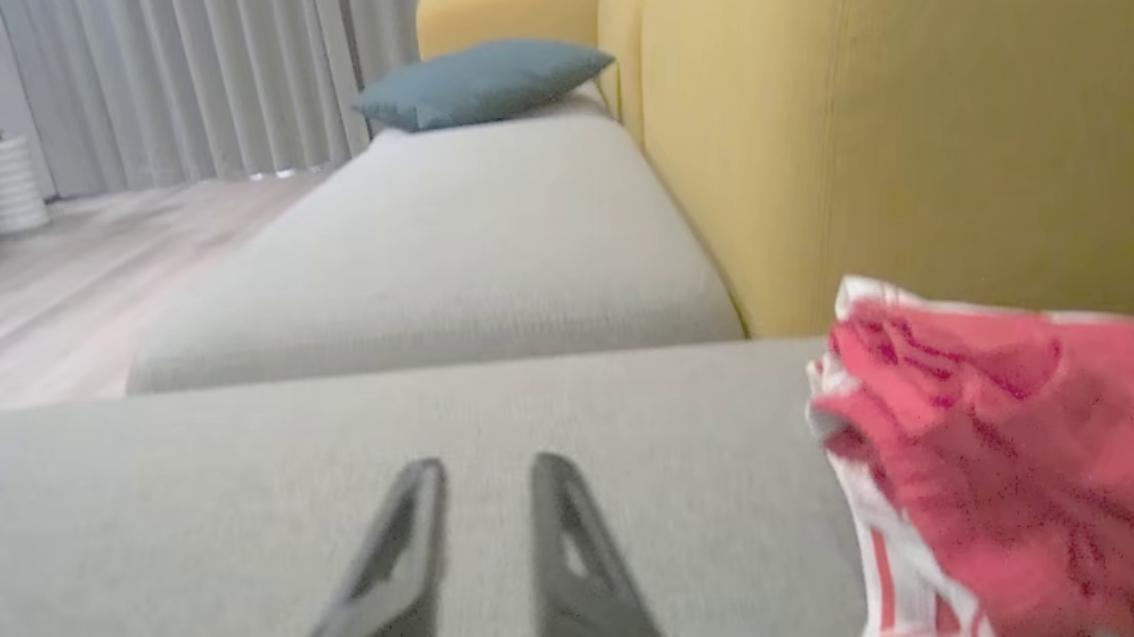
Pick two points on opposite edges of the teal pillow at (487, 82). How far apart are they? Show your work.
True size: about 58.4 cm
Opposite edges: (363, 113), (606, 53)
Size in the image = sqrt((606 - 363)^2 + (113 - 53)^2) = 250 px
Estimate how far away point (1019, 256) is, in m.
0.529
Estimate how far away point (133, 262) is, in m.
2.506
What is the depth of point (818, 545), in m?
0.275
